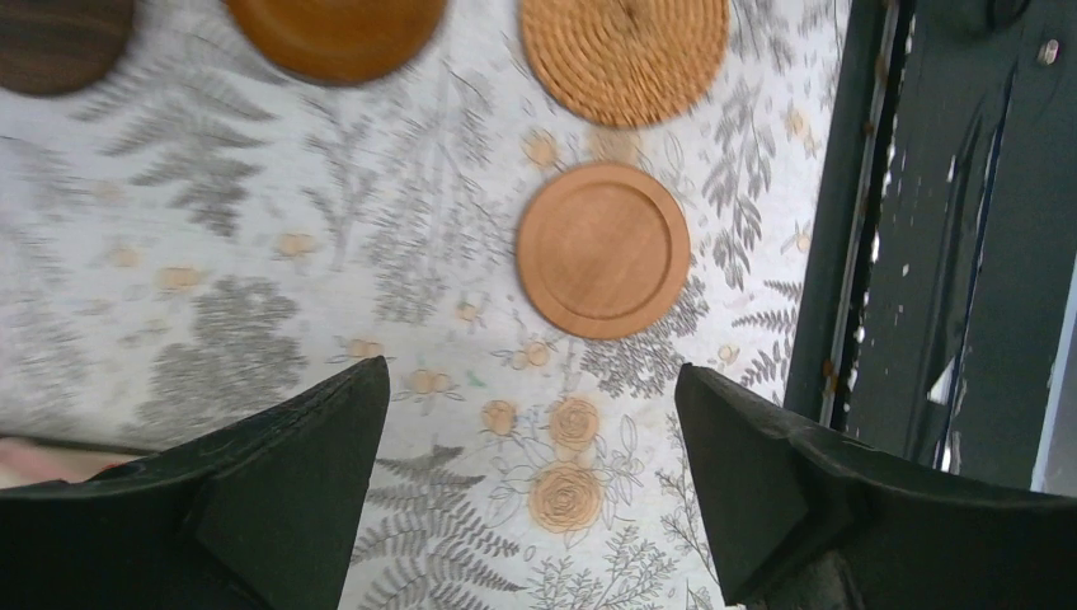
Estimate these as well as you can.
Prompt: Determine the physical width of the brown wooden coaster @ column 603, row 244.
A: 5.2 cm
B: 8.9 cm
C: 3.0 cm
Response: B: 8.9 cm

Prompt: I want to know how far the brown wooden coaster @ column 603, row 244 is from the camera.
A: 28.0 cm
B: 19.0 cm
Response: A: 28.0 cm

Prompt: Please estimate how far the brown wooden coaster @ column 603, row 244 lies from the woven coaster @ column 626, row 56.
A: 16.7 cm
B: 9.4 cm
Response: B: 9.4 cm

